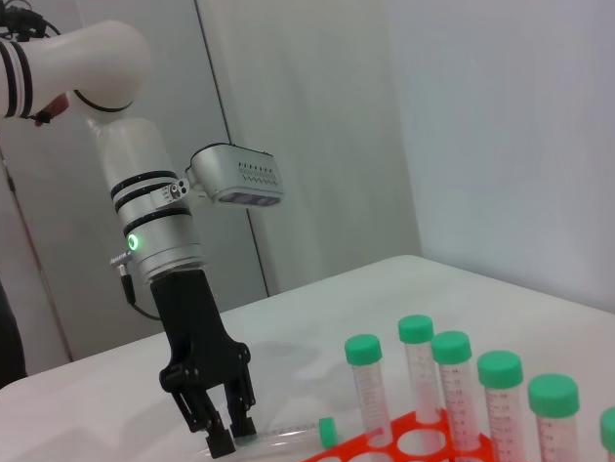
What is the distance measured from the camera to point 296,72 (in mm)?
1343

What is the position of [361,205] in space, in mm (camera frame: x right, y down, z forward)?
(114, -54, 1241)

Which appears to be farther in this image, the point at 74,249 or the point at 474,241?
the point at 74,249

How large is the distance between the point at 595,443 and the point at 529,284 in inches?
12.12

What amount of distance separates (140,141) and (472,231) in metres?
0.46

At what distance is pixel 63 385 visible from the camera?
696mm

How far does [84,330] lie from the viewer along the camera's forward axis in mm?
1836

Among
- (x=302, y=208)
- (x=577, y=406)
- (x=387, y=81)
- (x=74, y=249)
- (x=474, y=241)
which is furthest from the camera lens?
(x=74, y=249)

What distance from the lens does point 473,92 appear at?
0.70 m

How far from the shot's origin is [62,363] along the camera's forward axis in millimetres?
1837

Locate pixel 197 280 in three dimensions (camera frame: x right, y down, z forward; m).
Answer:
(-0.088, 0.040, 0.476)

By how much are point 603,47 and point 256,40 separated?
1.08 metres

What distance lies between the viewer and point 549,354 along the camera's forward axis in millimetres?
559

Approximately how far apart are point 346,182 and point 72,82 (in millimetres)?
855

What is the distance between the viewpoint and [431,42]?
0.74 meters

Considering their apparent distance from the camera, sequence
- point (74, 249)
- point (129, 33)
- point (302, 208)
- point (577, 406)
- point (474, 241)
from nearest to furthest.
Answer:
point (577, 406) → point (129, 33) → point (474, 241) → point (302, 208) → point (74, 249)

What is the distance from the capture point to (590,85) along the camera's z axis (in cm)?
55.7

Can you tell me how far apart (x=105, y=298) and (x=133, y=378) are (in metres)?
1.24

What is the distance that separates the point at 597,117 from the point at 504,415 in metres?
0.40

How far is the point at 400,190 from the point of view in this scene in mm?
1098

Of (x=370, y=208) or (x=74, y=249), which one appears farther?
(x=74, y=249)

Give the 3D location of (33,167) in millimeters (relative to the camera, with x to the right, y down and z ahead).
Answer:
(-782, -181, 1713)

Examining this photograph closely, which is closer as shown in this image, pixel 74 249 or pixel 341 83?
pixel 341 83
